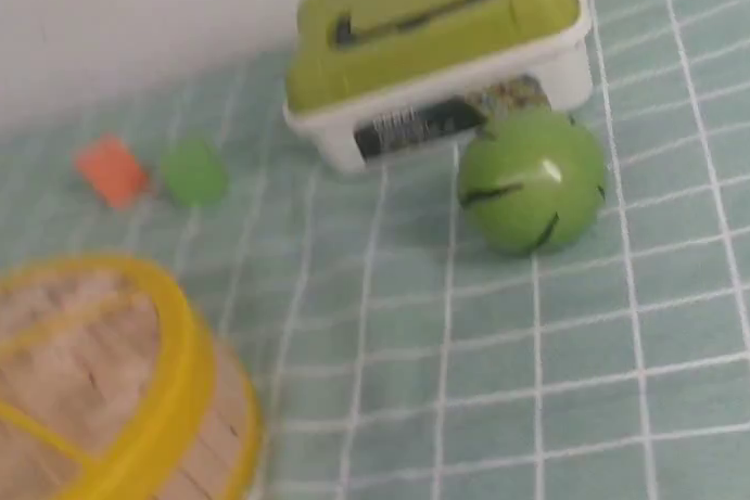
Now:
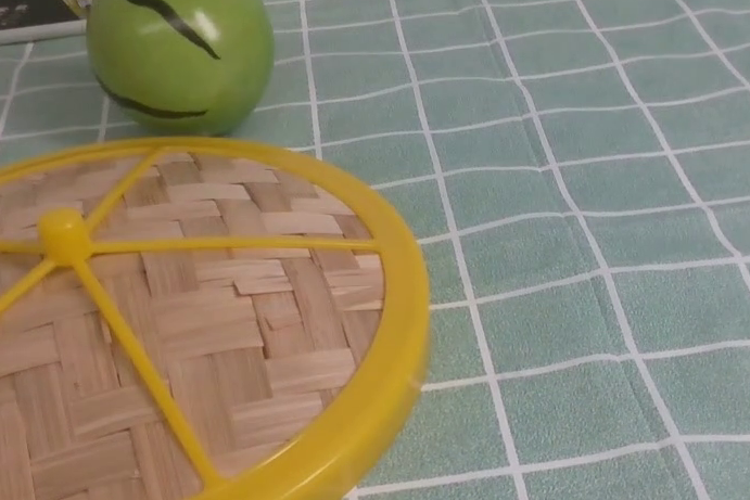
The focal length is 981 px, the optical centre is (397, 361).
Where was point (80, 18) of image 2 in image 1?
[495, 120]
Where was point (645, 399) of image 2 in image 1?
out of view
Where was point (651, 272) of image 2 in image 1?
out of view
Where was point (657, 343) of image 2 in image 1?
out of view
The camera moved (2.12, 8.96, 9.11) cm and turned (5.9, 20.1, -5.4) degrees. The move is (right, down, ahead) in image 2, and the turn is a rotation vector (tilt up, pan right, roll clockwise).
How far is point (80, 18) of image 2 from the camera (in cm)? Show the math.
In image 1: (495, 120)
Lens distortion: small
Corrected for the turn = (495, 120) rotated by (-5.9, -20.1, 5.4) degrees = (165, 215)
Shift in y = 215 - 18 = 197 px
Pixels from centre = 215 - 361 = -146 px
Depth = (focal length * move down - pixels from centre * move ahead) / shift = (981 * 8.96 - (-146) * 9.11) / 197 = (8789.76 - (-1330.06)) / 197 = 10119.82 / 197 = 51.4 cm
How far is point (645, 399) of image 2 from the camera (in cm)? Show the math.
In image 1: out of view, so can't triangulate
Depth ≈ 30.0 cm
